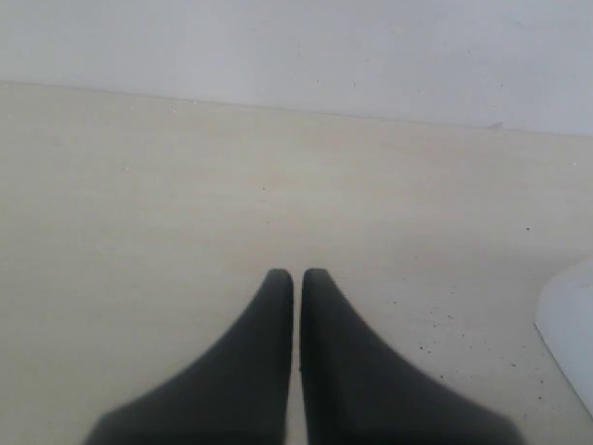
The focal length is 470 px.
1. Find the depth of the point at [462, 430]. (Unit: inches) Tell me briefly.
Along the camera's viewing axis, the point at [462, 430] is 2.1 in out.
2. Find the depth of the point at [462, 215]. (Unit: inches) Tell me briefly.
The point at [462, 215] lies at roughly 19.8 in from the camera.
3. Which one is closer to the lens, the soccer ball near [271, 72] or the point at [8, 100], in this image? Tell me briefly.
The camera can't see the soccer ball from here.
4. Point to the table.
[138, 182]
